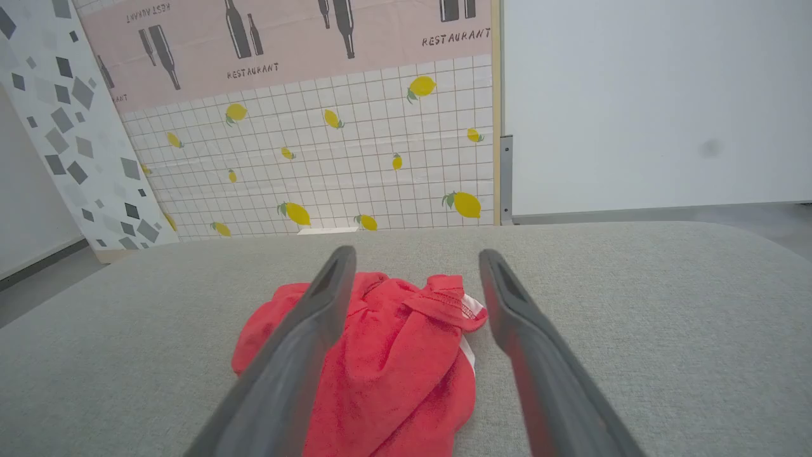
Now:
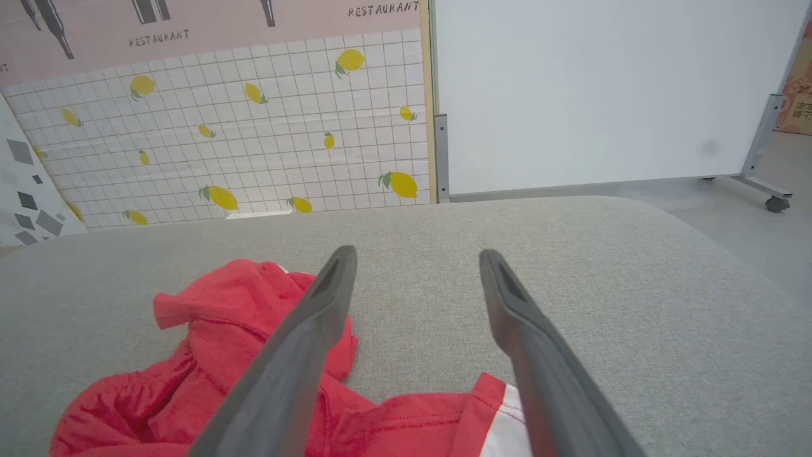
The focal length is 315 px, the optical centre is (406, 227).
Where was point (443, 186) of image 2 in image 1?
[506, 207]
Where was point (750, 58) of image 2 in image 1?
out of view
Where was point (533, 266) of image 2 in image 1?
[632, 292]
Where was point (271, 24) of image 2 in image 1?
[351, 56]
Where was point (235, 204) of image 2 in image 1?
[307, 219]
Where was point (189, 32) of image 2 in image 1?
[279, 65]
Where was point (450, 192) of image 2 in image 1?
[513, 212]
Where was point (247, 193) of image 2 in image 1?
[319, 210]
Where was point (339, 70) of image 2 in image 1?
[410, 95]
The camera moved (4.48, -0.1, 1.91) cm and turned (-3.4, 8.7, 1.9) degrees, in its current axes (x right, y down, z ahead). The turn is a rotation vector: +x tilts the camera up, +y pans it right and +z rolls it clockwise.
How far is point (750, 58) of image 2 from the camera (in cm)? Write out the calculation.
Match in image 1: out of view, so can't triangulate
Depth by eye ≈ 88.0 cm
